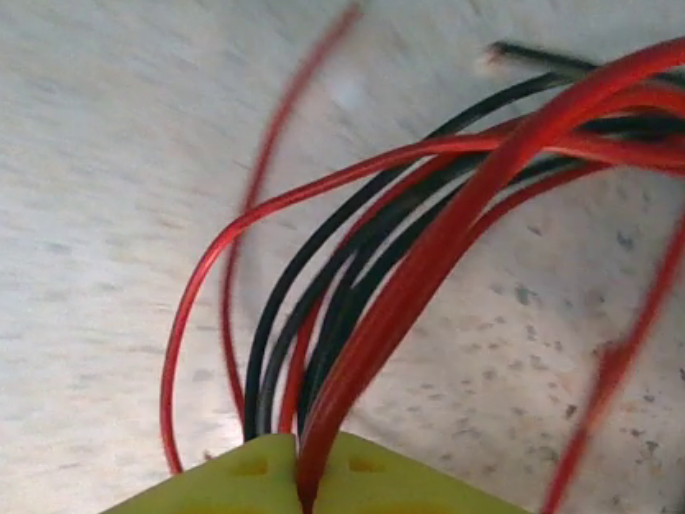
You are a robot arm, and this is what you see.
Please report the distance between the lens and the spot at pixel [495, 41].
16.3 cm
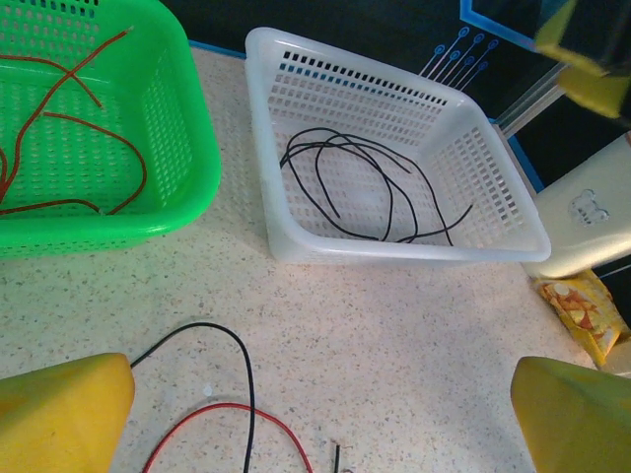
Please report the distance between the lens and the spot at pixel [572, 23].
26.1 cm
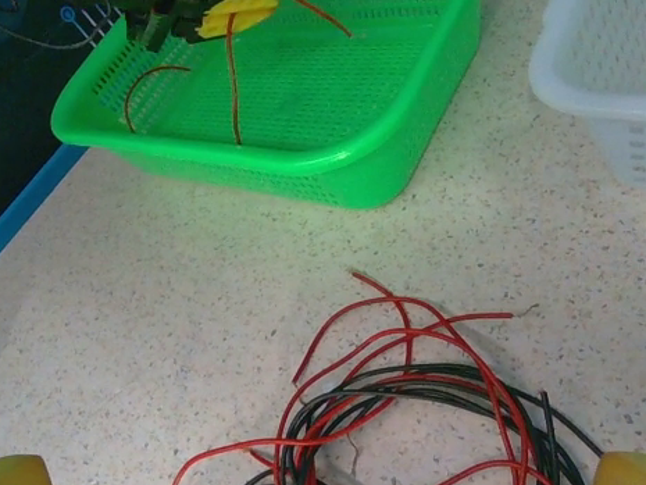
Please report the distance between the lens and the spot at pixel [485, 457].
28.0 cm
